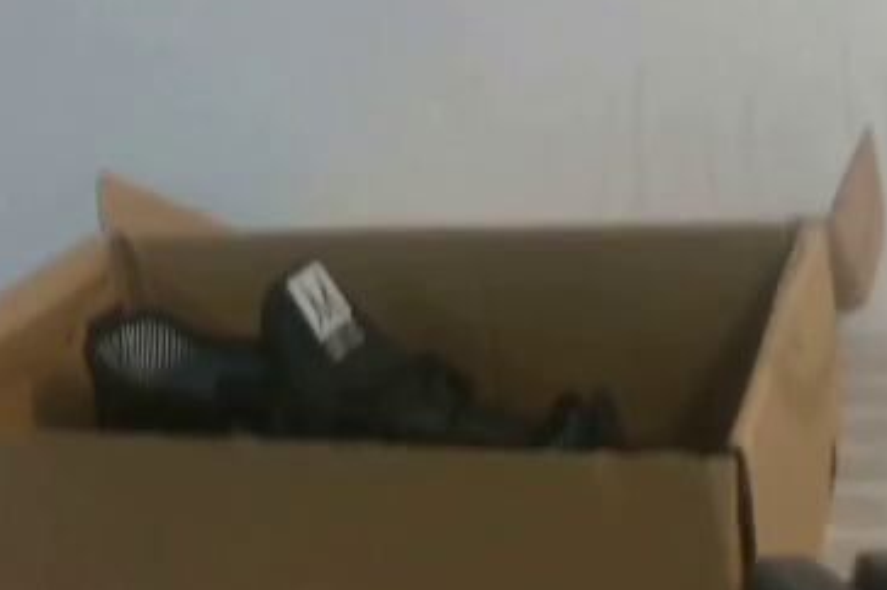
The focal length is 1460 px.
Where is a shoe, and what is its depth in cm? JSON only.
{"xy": [169, 379], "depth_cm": 61.8}
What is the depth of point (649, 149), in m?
0.760
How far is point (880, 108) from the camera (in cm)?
70.9
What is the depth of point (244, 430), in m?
0.594
